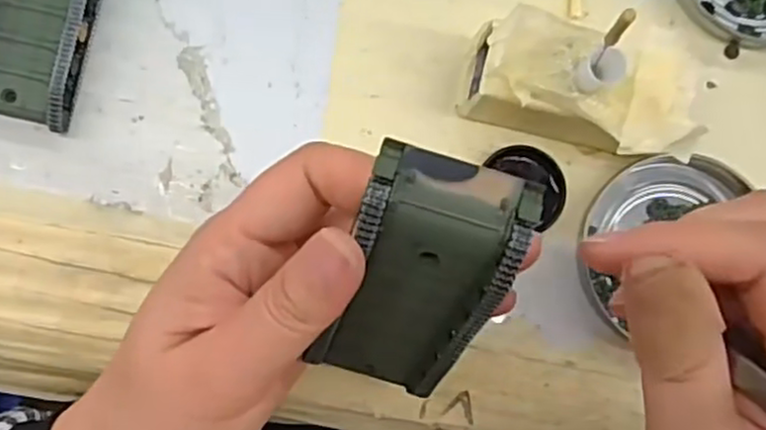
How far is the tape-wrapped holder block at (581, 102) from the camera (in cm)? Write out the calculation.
Endpoints: (466, 83), (701, 128)
Physical span ~ 9.1 cm
Apparent span = sqrt((701 - 466)**2 + (128 - 83)**2) = 239 px
Focal length ~ 710 px
Depth = focal length * physical span / apparent span = 710 * 9.1 / 239 = 27.0 cm
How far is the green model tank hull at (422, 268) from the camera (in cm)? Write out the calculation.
Endpoints: (466, 162), (386, 383)
Physical span ~ 6.9 cm
Apparent span = sqrt((466 - 386)**2 + (383 - 162)**2) = 235 px
Depth = focal length * physical span / apparent span = 710 * 6.9 / 235 = 20.8 cm
